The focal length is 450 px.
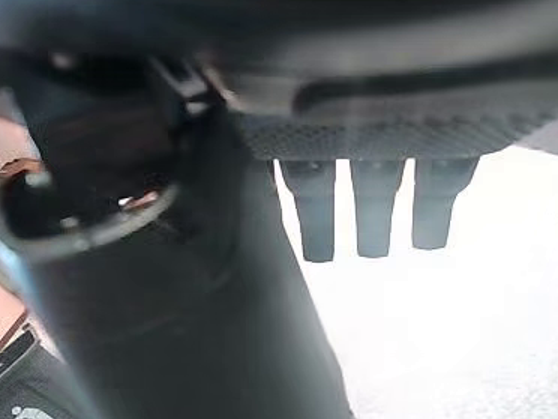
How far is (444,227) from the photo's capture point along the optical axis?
0.124 metres

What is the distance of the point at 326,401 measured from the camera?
67 millimetres

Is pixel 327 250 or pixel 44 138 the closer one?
pixel 44 138

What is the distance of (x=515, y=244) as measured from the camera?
2.481ft

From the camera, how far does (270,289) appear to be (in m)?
0.063

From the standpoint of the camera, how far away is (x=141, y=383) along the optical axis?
62mm

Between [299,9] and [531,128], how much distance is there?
0.121ft

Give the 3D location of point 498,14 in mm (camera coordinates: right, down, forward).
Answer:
(22, -19, 46)

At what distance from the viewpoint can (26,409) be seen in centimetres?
83.9

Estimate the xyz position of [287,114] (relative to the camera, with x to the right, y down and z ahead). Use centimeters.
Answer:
(0.1, -1.2, 6.1)

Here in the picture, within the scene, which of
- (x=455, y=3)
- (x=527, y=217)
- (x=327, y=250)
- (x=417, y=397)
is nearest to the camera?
(x=455, y=3)

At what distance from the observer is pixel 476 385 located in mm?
553

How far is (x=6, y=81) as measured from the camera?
2.27 inches

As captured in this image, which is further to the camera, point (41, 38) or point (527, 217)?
point (527, 217)

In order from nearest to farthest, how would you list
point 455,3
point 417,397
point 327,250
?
1. point 455,3
2. point 327,250
3. point 417,397

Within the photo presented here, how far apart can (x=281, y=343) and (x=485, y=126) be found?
0.041 meters

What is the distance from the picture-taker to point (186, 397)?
6.2 cm

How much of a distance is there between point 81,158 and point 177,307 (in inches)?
0.85

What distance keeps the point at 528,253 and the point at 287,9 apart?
791 mm

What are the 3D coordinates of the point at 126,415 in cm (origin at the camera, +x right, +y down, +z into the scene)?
(-2.2, 2.9, 6.3)

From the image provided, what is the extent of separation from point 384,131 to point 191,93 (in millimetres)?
26

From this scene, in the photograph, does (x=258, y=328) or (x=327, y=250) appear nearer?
(x=258, y=328)
